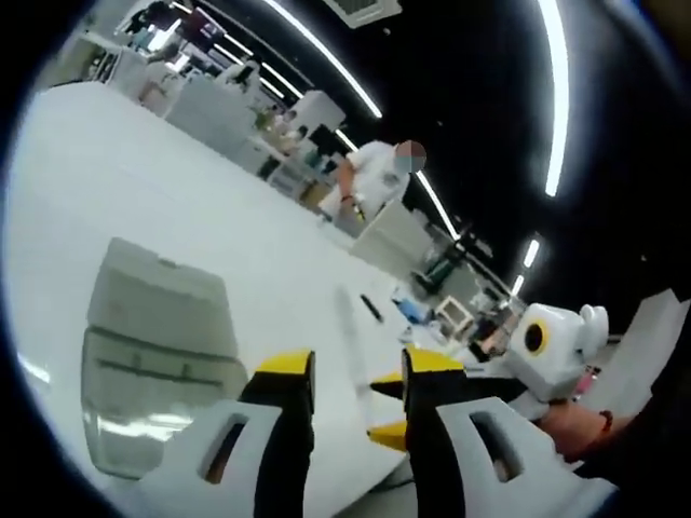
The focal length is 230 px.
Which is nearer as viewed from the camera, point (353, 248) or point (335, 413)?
point (335, 413)

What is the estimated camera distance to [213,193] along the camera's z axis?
52.7cm

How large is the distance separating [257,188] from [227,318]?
0.797 metres

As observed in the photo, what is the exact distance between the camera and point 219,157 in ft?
2.759

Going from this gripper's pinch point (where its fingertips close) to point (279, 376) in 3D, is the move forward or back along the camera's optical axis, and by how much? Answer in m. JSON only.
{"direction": "back", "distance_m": 0.045}

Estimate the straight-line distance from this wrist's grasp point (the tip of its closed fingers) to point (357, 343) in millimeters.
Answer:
391

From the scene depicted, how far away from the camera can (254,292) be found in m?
0.368

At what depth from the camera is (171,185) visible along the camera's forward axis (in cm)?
38.3

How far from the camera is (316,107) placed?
4.280m

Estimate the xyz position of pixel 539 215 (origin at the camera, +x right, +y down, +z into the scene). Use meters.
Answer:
(2.881, -0.571, 2.704)

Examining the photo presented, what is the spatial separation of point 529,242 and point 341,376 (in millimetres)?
4497

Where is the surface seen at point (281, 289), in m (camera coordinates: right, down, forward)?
(-0.148, 0.076, 0.443)

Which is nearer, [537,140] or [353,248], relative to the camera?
[353,248]

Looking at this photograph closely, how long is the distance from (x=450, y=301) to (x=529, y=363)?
113.2cm

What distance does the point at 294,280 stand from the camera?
0.518m

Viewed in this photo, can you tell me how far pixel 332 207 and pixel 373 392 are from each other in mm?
1325

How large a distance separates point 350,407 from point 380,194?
1.360m

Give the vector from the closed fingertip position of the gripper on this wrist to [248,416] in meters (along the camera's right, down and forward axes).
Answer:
(-0.031, 0.002, -0.071)

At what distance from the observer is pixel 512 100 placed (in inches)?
65.83

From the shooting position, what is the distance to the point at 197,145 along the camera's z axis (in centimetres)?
72.0

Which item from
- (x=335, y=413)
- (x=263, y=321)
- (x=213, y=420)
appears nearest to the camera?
(x=213, y=420)

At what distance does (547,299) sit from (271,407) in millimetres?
5896

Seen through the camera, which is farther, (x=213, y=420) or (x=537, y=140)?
(x=537, y=140)

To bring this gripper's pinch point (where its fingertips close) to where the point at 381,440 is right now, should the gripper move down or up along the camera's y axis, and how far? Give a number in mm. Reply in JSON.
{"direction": "down", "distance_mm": 69}

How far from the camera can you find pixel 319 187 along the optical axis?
4.271 metres

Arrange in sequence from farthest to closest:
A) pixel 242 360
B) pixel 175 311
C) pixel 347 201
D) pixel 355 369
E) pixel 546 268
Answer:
pixel 546 268 → pixel 347 201 → pixel 355 369 → pixel 242 360 → pixel 175 311

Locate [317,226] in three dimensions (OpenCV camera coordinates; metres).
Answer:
(-0.187, -0.131, 1.153)
